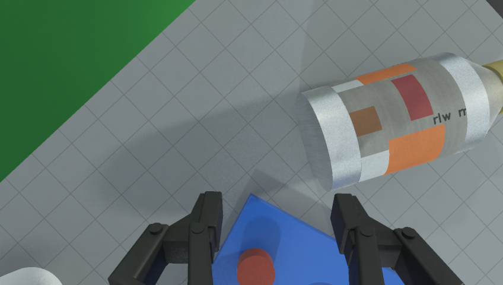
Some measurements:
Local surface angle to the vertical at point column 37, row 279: 5 deg
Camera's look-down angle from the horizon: 88 deg
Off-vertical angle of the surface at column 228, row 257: 90 deg
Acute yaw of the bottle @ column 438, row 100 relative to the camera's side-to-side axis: 16 deg
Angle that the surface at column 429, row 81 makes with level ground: 30 deg
